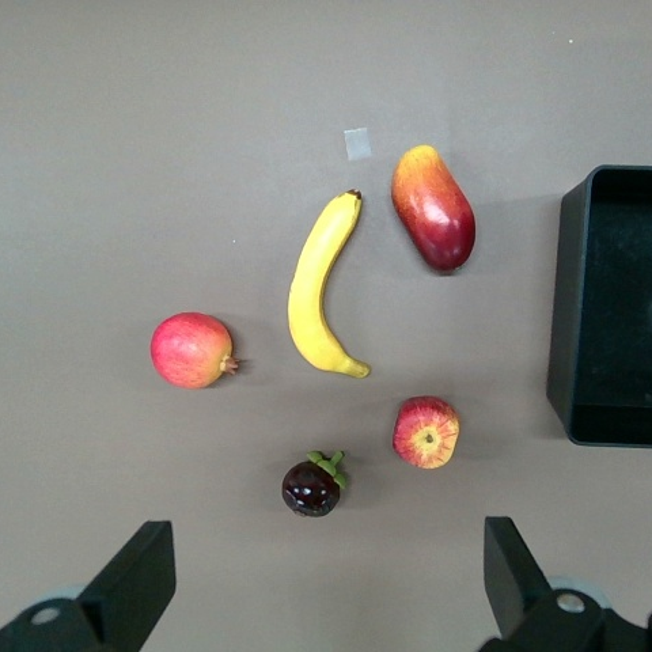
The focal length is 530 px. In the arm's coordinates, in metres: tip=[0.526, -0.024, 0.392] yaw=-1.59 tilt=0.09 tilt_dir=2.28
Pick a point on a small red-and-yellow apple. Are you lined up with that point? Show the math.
Small red-and-yellow apple: pixel (425, 427)
Going straight down, the gripper lands at: (381, 334)
Gap right in the picture ≈ 0.044 m
Gap up in the picture ≈ -0.081 m
Picture right, in the arm's axes = (cos(yaw), sin(yaw)) = (cos(-1.59), sin(-1.59)) = (-0.019, -1.000)
Picture up, in the arm's axes = (-sin(yaw), cos(yaw)) = (1.000, -0.019)
Move = gap right · picture right + gap up · picture up = 0.044 · (-0.019, -1.000) + (-0.081) · (1.000, -0.019) = (-0.082, -0.042) m
New position = tip + move = (0.526, -0.024) + (-0.082, -0.042) = (0.444, -0.066) m
Length of the move = √((-0.082)² + (-0.042)²) = 0.092 m
Lined up (within 0.02 m)? 0.092 ≥ 0.02, so no
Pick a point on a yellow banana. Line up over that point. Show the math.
Yellow banana: pixel (314, 340)
Going straight down, the gripper lands at: (381, 334)
Gap right in the picture ≈ -0.067 m
Gap up in the picture ≈ 0.000 m
Picture right, in the arm's axes = (cos(yaw), sin(yaw)) = (cos(-1.59), sin(-1.59)) = (-0.019, -1.000)
Picture up, in the arm's axes = (-sin(yaw), cos(yaw)) = (1.000, -0.019)
Move = gap right · picture right + gap up · picture up = -0.067 · (-0.019, -1.000) + 0.000 · (1.000, -0.019) = (0.001, 0.067) m
New position = tip + move = (0.526, -0.024) + (0.001, 0.067) = (0.527, 0.043) m
Length of the move = √(0.001² + 0.067²) = 0.067 m
Lined up before moving (within 0.02 m)? 0.067 ≥ 0.02, so no
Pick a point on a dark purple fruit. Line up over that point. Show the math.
Dark purple fruit: pixel (311, 482)
Going straight down, the gripper lands at: (381, 334)
Gap right in the picture ≈ -0.071 m
Gap up in the picture ≈ -0.143 m
Picture right, in the arm's axes = (cos(yaw), sin(yaw)) = (cos(-1.59), sin(-1.59)) = (-0.019, -1.000)
Picture up, in the arm's axes = (-sin(yaw), cos(yaw)) = (1.000, -0.019)
Move = gap right · picture right + gap up · picture up = -0.071 · (-0.019, -1.000) + (-0.143) · (1.000, -0.019) = (-0.142, 0.074) m
New position = tip + move = (0.526, -0.024) + (-0.142, 0.074) = (0.384, 0.050) m
Length of the move = √((-0.142)² + 0.074²) = 0.160 m
Lined up before moving (within 0.02 m)? 0.160 ≥ 0.02, so no
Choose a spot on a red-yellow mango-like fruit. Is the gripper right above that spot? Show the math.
Red-yellow mango-like fruit: pixel (429, 200)
Going straight down, the gripper lands at: (381, 334)
Gap right in the picture ≈ 0.048 m
Gap up in the picture ≈ 0.132 m
Picture right, in the arm's axes = (cos(yaw), sin(yaw)) = (cos(-1.59), sin(-1.59)) = (-0.019, -1.000)
Picture up, in the arm's axes = (-sin(yaw), cos(yaw)) = (1.000, -0.019)
Move = gap right · picture right + gap up · picture up = 0.048 · (-0.019, -1.000) + 0.132 · (1.000, -0.019) = (0.131, -0.051) m
New position = tip + move = (0.526, -0.024) + (0.131, -0.051) = (0.657, -0.075) m
Length of the move = √(0.131² + (-0.051)²) = 0.141 m
Lined up (within 0.02 m)? 0.141 ≥ 0.02, so no
